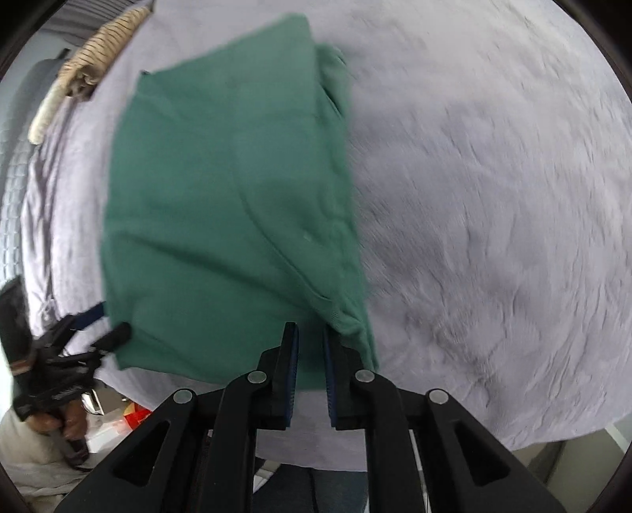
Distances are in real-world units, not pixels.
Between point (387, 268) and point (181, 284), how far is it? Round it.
Taking depth into account, point (181, 284) and point (387, 268) are 15 cm apart.
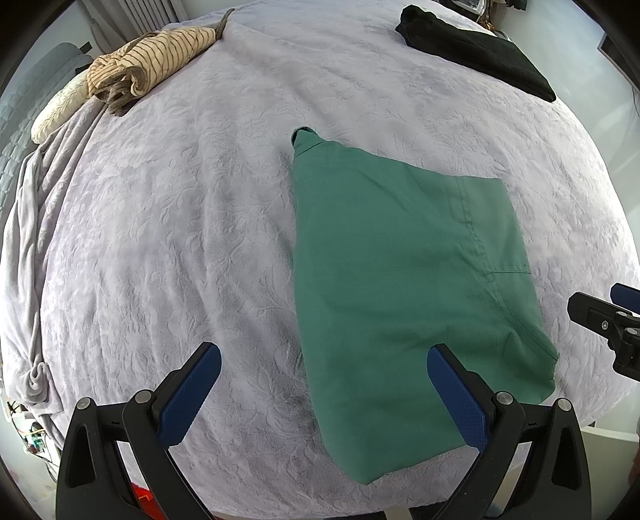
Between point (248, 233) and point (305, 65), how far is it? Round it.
Taking depth into account, point (305, 65) and point (248, 233) are 42 cm apart.
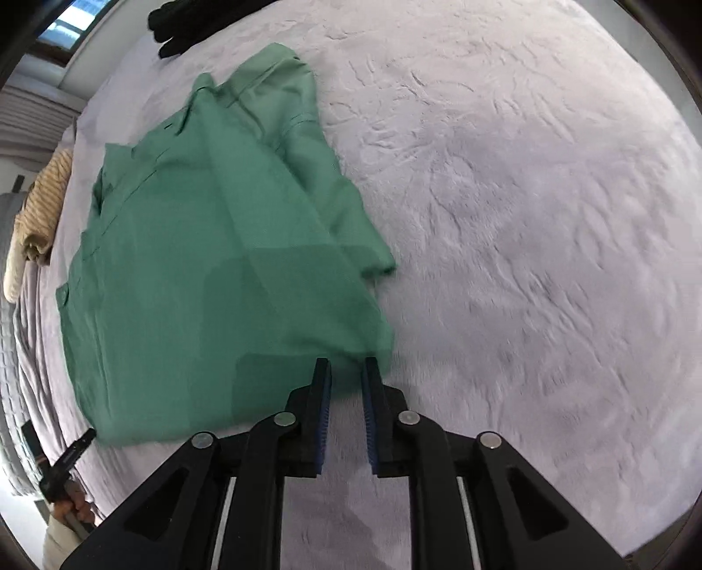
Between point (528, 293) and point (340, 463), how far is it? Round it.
Taking depth into account, point (340, 463) and point (528, 293) are 12 cm apart.
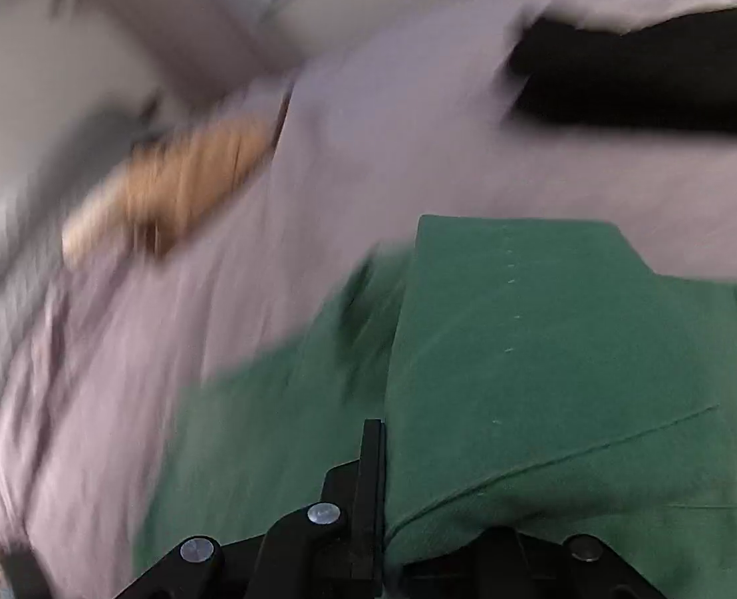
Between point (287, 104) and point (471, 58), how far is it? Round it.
Taking depth into account, point (471, 58) and point (287, 104) are 58 cm apart.
